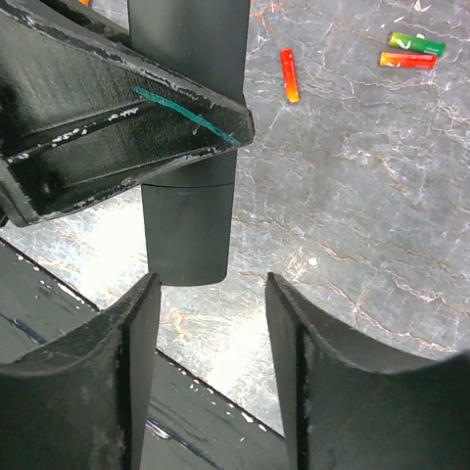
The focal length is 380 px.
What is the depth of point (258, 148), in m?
0.33
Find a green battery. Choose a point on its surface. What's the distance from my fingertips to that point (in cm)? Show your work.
Where the fingertips would meet: pixel (211, 282), depth ≈ 14.9 cm
Green battery: pixel (409, 43), depth ≈ 30.2 cm
Forward = object depth - fingertip depth = 30.2 - 14.9 = 15.3 cm
Right of the fingertips ≈ 15.6 cm
Down from the fingertips ≈ -17.2 cm
Total distance = √(forward² + right² + down²) = √(15.3² + 15.6² + (-17.2)²) = 27.8 cm
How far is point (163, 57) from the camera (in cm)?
12.1
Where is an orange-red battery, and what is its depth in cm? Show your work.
Location: (292, 90)
Edge pixels: (285, 49), (294, 102)
Span in pixels = √((294 - 285)² + (102 - 49)²) = 54 px
Actual span ≈ 4.4 cm
Depth = focal length × actual span / span in pixels = 380 × 4.4 / 54 = 31.0 cm
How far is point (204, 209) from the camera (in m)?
0.16
